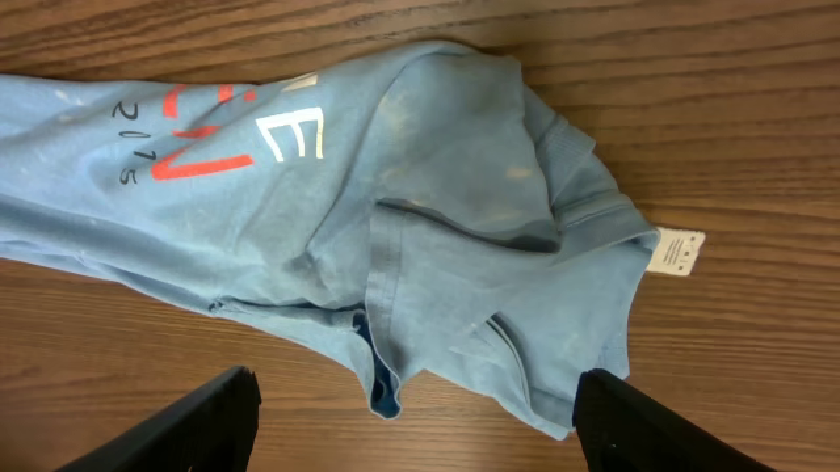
**How far should you strafe to line up with the light blue garment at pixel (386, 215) in m?**
Left 0.015 m

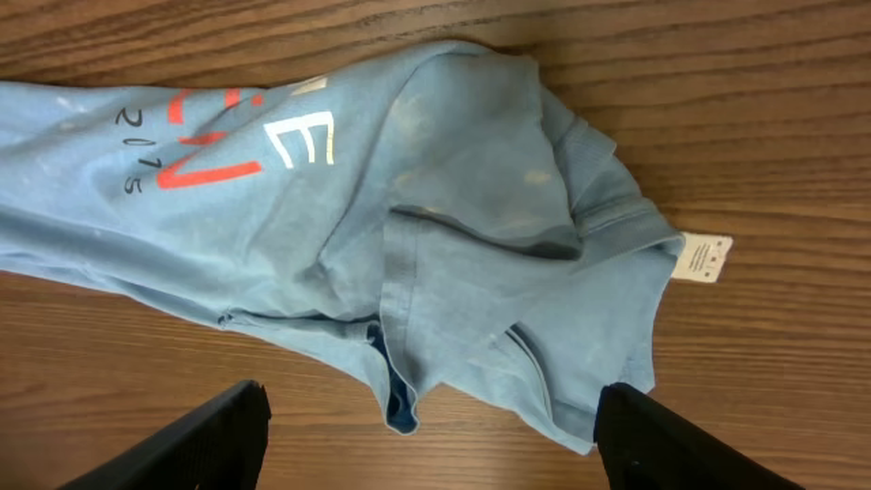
**How far should you strafe to line up with the small white paper tag in m?**
Right 0.134 m

